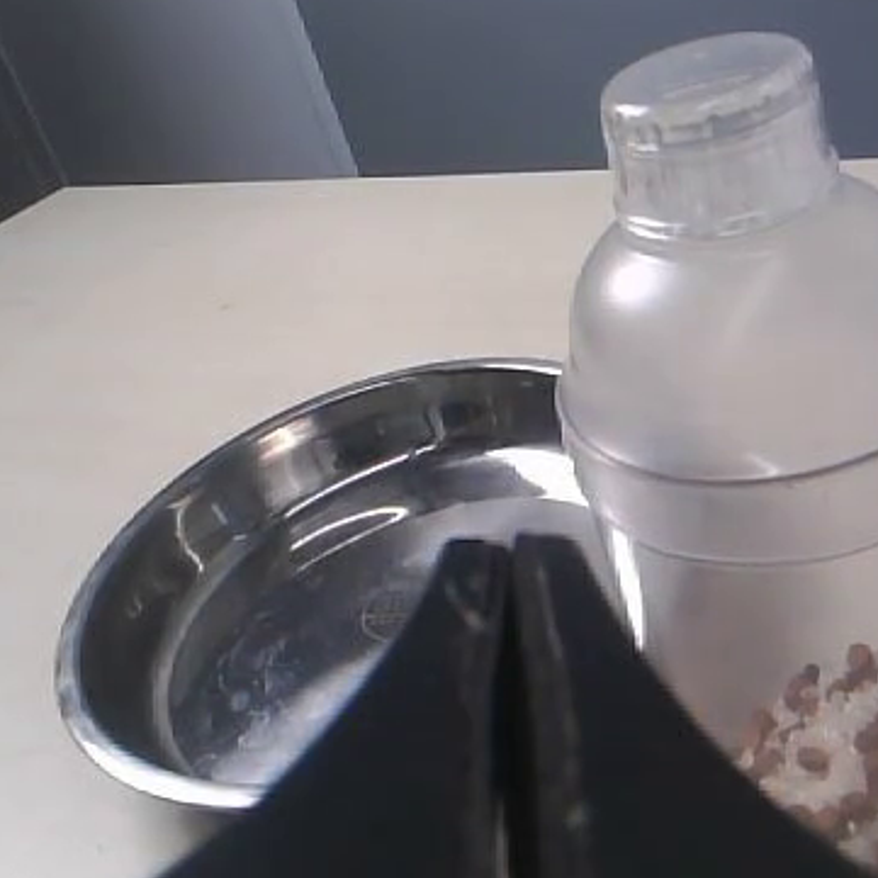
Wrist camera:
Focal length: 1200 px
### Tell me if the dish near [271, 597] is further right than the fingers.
no

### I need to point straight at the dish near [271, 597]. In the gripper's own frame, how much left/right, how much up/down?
left by 7.3 centimetres / down by 14.0 centimetres

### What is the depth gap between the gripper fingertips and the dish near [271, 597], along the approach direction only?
21.2 centimetres

